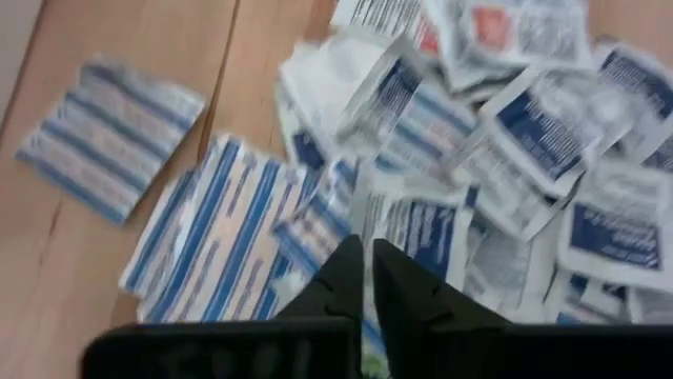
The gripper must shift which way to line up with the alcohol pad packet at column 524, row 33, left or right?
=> right
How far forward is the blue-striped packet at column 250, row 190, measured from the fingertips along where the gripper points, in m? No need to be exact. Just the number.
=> 0.04
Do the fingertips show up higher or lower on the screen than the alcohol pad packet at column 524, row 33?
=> lower
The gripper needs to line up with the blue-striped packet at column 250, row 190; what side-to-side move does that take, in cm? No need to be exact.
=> left 5
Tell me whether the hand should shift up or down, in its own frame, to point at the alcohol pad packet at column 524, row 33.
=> up
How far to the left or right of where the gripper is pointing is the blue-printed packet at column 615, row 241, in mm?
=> right 101
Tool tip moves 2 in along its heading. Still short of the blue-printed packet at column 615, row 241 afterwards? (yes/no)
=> no
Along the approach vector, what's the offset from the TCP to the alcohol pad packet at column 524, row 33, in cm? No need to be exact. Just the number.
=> 7
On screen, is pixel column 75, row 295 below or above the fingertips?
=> below
